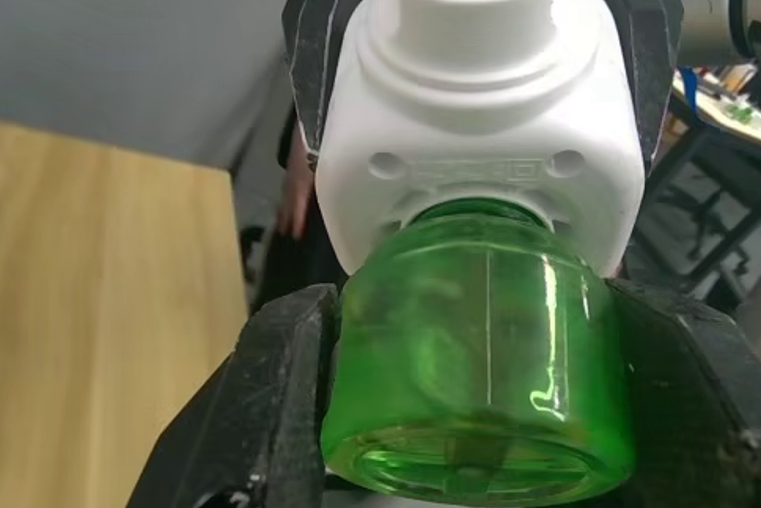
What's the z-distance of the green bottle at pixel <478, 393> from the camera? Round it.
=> 3 in
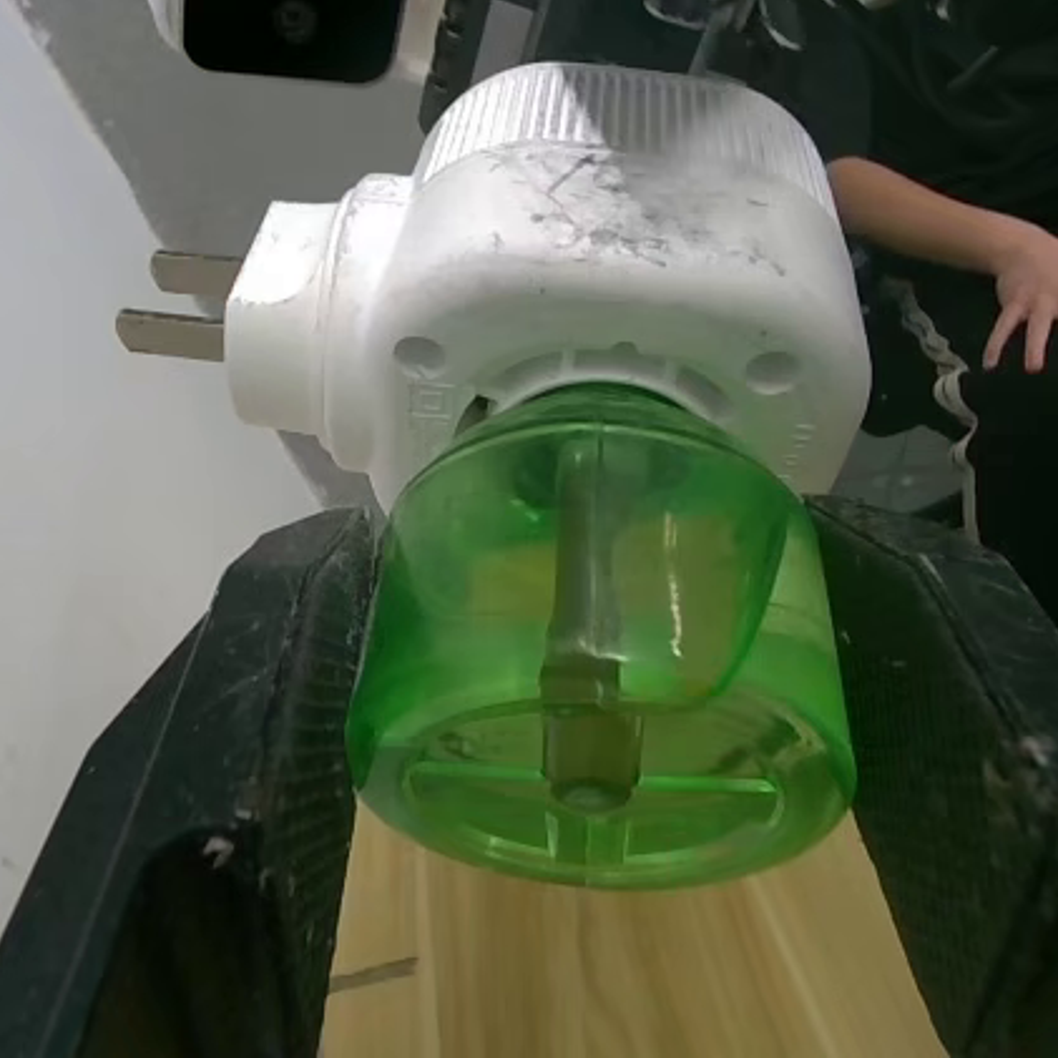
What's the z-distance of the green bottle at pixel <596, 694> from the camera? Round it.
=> 3 in
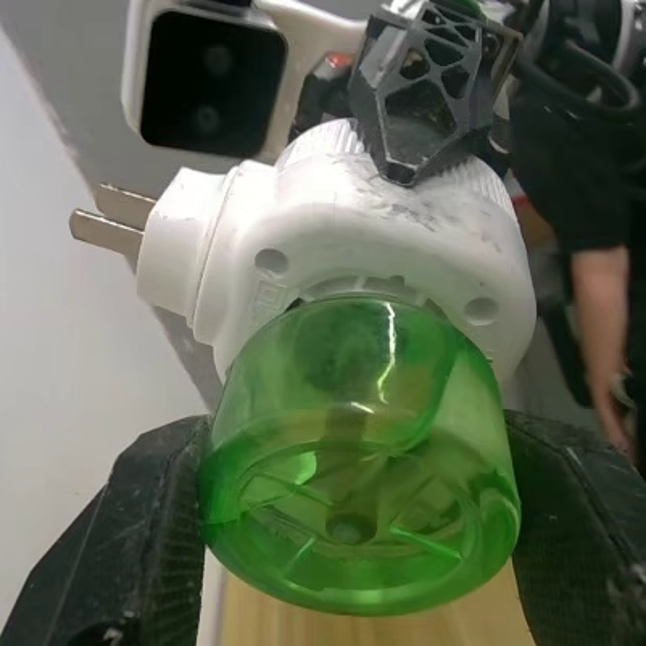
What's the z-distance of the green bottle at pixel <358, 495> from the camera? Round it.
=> 3 in
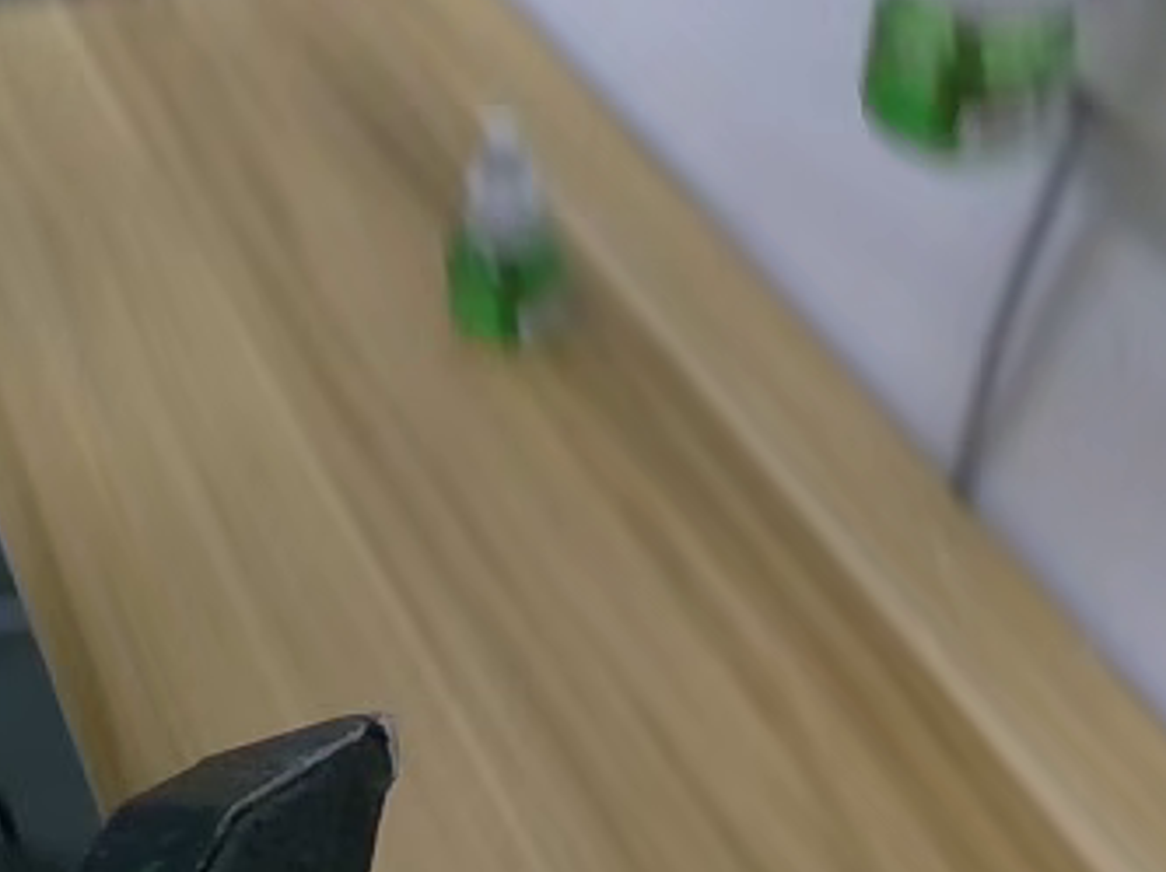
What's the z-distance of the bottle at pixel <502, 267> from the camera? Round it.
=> 19 in
